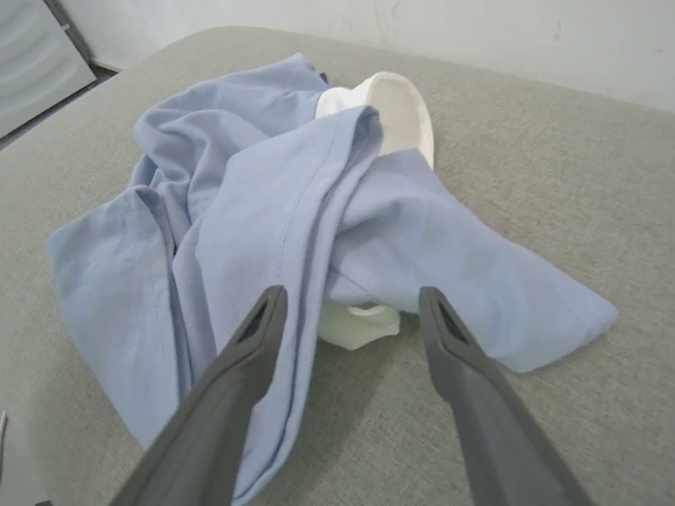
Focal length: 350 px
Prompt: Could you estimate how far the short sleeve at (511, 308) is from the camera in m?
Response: around 0.141 meters

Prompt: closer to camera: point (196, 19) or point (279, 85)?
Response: point (279, 85)

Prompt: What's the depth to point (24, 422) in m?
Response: around 0.199 meters

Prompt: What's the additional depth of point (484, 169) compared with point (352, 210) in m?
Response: around 0.089 meters

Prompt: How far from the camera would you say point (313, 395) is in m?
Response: around 0.169 meters

